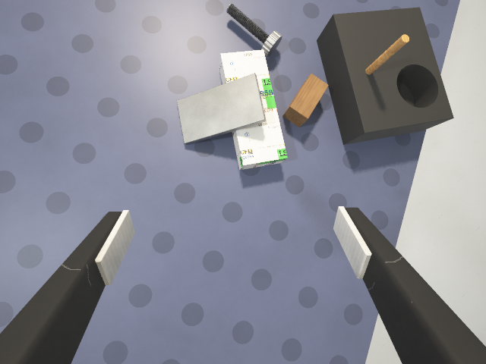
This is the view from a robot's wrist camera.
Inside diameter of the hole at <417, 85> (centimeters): 5.5 cm
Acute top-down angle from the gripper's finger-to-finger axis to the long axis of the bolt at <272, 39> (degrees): 40°
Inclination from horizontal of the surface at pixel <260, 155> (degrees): 0°
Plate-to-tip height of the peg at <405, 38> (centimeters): 5.7 cm
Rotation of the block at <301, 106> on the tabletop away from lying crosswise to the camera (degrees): 58°
